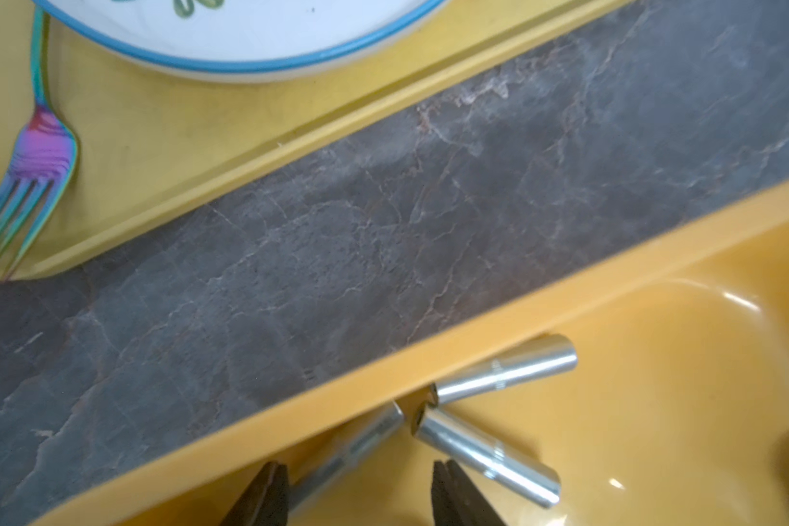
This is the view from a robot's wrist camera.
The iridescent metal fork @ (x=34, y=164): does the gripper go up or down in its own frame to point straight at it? up
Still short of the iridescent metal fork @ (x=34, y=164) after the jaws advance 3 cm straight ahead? yes
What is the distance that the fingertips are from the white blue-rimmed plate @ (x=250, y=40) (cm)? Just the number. 13.8
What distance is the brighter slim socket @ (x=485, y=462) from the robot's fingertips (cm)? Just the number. 4.0
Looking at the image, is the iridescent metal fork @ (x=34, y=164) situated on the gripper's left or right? left
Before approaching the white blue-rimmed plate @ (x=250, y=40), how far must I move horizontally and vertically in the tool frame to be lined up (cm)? left: 3.7, then up: 11.1
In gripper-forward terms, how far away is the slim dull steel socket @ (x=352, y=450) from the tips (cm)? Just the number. 0.8
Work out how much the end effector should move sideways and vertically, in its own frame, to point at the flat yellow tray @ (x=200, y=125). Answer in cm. left: 5.9, then up: 8.6
